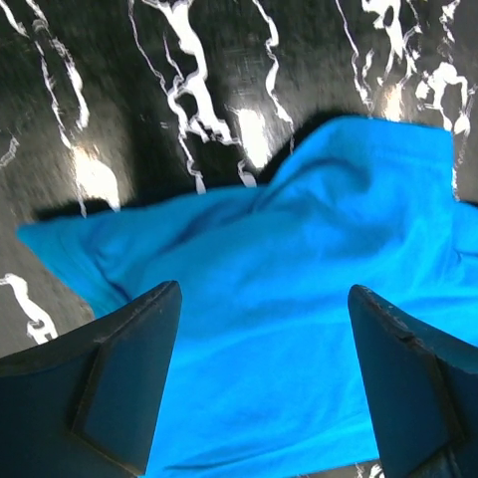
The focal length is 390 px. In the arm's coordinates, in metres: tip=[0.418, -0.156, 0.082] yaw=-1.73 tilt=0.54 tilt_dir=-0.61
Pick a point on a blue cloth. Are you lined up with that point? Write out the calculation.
Blue cloth: pixel (264, 400)
Where the gripper would land: (243, 251)
Offset right in the image ≈ 0.017 m
Offset up in the image ≈ -0.119 m
Image right, in the arm's axes = (cos(yaw), sin(yaw)) = (cos(-1.73), sin(-1.73)) = (-0.159, -0.987)
Image up, in the arm's axes = (-sin(yaw), cos(yaw)) = (0.987, -0.159)
Move = offset right × image right + offset up × image up = 0.017 × (-0.159, -0.987) + (-0.119) × (0.987, -0.159) = (-0.120, 0.002) m
Target = tip + move = (0.418, -0.156) + (-0.120, 0.002) = (0.298, -0.154) m
Distance to move = √((-0.120)² + 0.002²) = 0.120 m
Lined up (within 0.02 m)? 0.120 ≥ 0.02, so no
